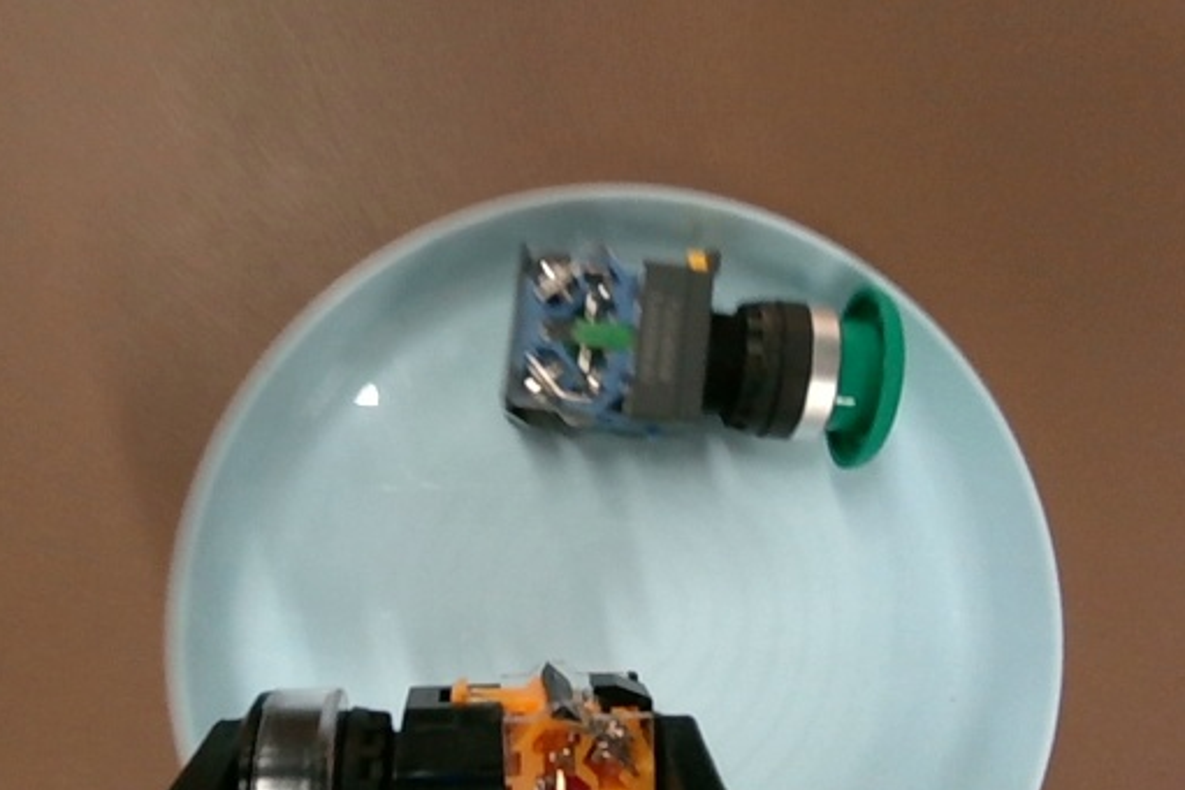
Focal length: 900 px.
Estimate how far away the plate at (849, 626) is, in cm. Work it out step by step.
Physical size ≈ 17.9 cm
Opposite edges: (216, 433), (1056, 584)
Apparent size = sqrt((1056 - 216)^2 + (584 - 433)^2) = 853 px
Distance from the camera = focal length * physical size / apparent size = 900 * 17.9 / 853 = 18.9 cm
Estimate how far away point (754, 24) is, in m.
0.22
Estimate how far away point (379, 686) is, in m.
0.20
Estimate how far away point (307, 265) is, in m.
0.21
